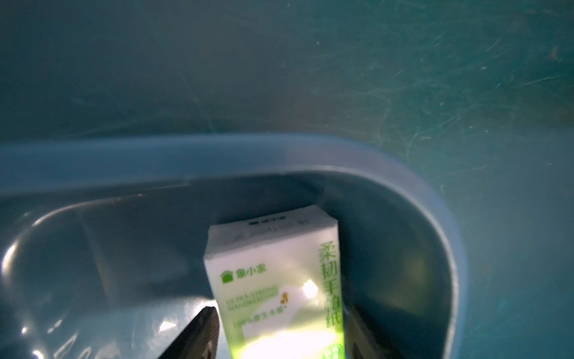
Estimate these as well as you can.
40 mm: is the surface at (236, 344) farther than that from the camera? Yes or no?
Yes
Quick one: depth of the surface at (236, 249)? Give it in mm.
Roughly 77 mm
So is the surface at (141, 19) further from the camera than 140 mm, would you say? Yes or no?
No
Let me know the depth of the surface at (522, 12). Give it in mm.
Roughly 116 mm
